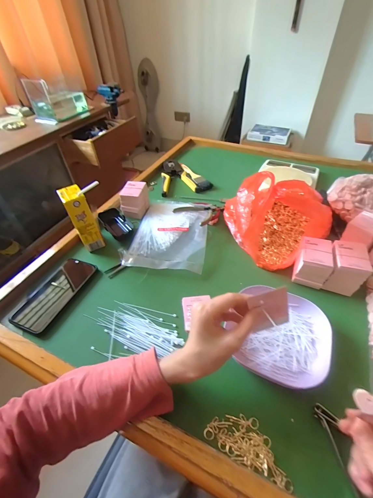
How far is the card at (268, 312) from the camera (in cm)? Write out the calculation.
Edge pixels: (248, 306), (287, 294)
Physical size: about 4.9 cm
Apparent size = sqrt((287 - 248)^2 + (306 - 294)^2) = 41 px
Focal length: about 240 px
Depth = focal length * physical size / apparent size = 240 * 4.9 / 41 = 28.7 cm
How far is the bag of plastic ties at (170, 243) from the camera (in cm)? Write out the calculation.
Edge pixels: (123, 252), (205, 252)
Physical size: about 18.9 cm
Apparent size = 205 - 123 = 82 px
Depth = focal length * physical size / apparent size = 240 * 18.9 / 82 = 55.3 cm
